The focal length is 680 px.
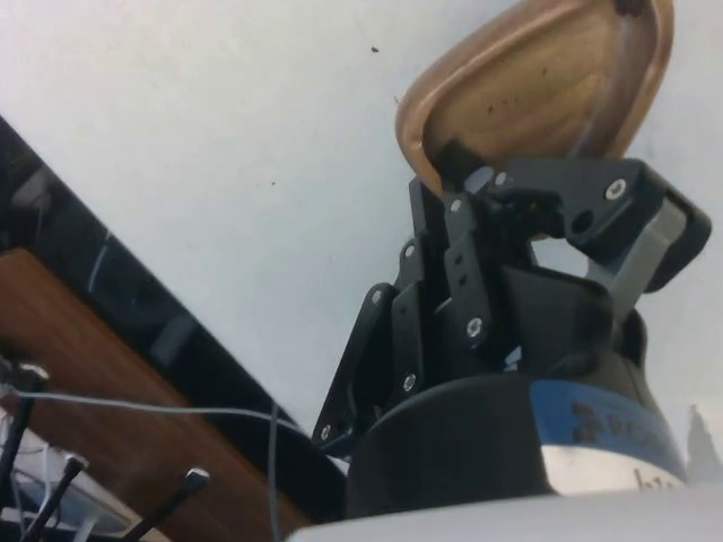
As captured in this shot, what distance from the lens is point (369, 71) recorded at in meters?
0.367

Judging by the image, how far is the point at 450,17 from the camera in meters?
0.331

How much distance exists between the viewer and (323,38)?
1.186 feet

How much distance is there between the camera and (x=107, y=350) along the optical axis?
765mm

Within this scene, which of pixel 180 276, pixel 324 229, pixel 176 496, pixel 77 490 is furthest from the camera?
pixel 77 490

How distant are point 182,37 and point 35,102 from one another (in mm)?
143

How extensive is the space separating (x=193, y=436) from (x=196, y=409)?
0.084 meters

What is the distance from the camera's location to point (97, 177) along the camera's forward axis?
0.506 metres

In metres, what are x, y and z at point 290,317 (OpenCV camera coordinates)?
(-0.060, 0.028, 0.560)

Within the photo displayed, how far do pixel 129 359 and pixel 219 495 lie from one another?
33.1cm

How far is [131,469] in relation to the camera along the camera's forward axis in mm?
1027

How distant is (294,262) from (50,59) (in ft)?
0.672

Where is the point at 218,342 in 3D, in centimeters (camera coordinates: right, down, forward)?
(-13.4, 5.4, 63.1)

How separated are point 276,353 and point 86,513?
0.867m

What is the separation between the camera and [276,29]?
367mm

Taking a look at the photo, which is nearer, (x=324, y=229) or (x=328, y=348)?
(x=324, y=229)

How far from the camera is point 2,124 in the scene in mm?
508

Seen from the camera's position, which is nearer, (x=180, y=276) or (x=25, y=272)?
(x=180, y=276)

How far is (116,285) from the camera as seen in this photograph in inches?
26.36

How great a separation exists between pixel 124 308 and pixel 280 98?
38.3 cm

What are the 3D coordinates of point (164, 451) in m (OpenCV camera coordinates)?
(-0.270, 0.227, 0.933)

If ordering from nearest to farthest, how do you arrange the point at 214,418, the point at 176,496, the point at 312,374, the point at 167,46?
the point at 167,46, the point at 312,374, the point at 214,418, the point at 176,496

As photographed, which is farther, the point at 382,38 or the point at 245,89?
the point at 245,89
